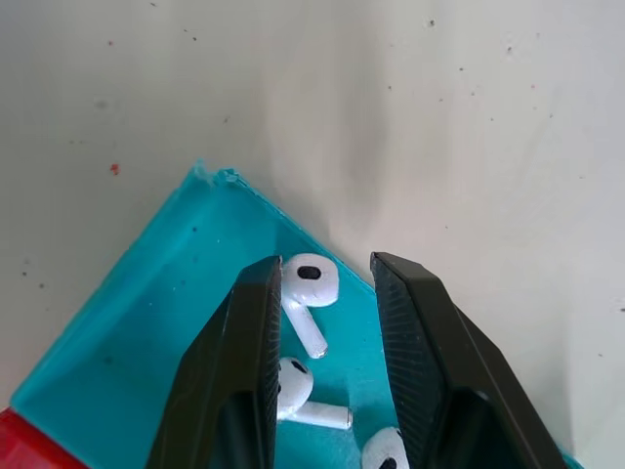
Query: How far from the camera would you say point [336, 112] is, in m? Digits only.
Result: 0.121
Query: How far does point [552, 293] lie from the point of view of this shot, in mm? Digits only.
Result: 137
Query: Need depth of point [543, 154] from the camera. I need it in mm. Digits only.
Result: 128
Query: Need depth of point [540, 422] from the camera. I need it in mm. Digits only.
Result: 58
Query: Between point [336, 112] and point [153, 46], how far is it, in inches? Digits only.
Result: 2.2
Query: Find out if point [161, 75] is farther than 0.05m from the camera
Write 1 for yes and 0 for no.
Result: 1
